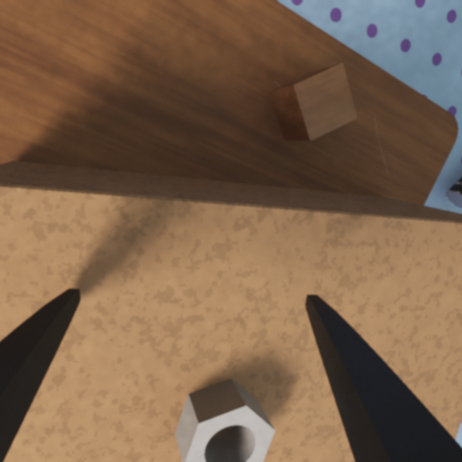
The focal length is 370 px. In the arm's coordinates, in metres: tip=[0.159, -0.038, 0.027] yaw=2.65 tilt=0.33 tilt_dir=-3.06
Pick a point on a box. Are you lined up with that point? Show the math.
Box: at (211, 300)
Going straight down, the gripper lands at: (185, 283)
Gap right in the picture ≈ 0.010 m
Gap up in the picture ≈ -0.007 m
Picture right, in the arm's axes = (cos(yaw), sin(yaw)) = (cos(2.65), sin(2.65)) = (-0.882, 0.472)
Picture up, in the arm's axes = (-sin(yaw), cos(yaw)) = (-0.472, -0.882)
Move = gap right × picture right + gap up × picture up = 0.010 × (-0.882, 0.472) + (-0.007) × (-0.472, -0.882) = (-0.006, 0.011) m
Target = tip + move = (0.159, -0.038) + (-0.006, 0.011) = (0.153, -0.027) m
Distance to move = √((-0.006)² + 0.011²) = 0.013 m
Lined up (within 0.02 m)? 0.013 < 0.02, so yes
